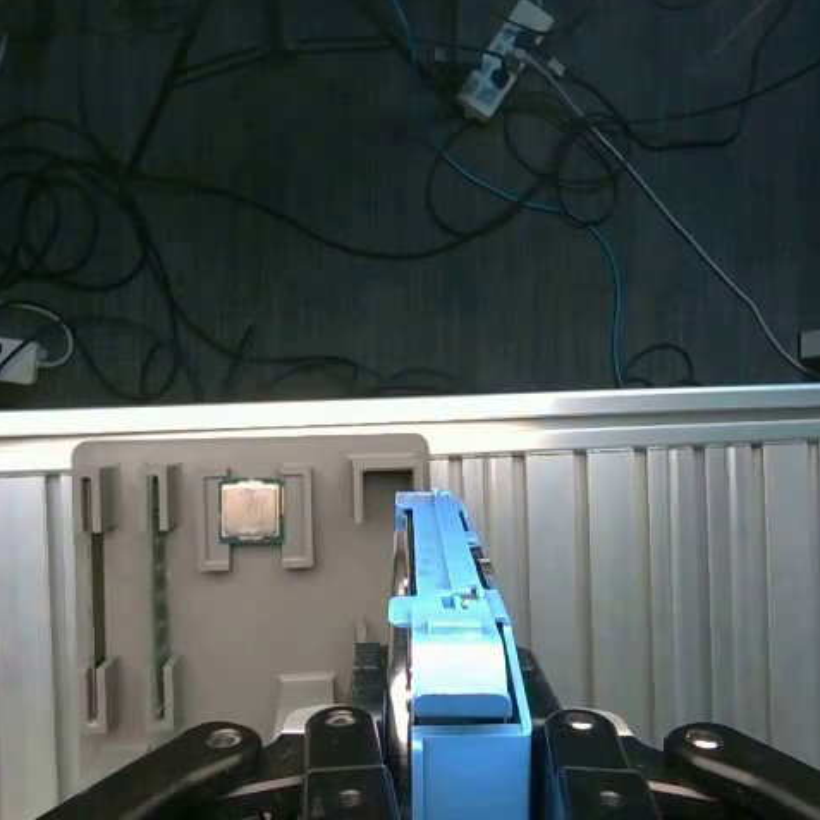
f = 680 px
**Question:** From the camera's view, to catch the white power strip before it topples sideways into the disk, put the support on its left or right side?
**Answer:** Right.

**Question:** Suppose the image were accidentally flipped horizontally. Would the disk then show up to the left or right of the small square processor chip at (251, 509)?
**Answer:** Left.

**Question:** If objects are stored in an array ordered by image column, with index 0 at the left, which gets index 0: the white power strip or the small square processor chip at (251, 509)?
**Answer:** The white power strip.

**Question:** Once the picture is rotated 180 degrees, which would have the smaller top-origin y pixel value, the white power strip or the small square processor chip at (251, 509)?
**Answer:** The small square processor chip.

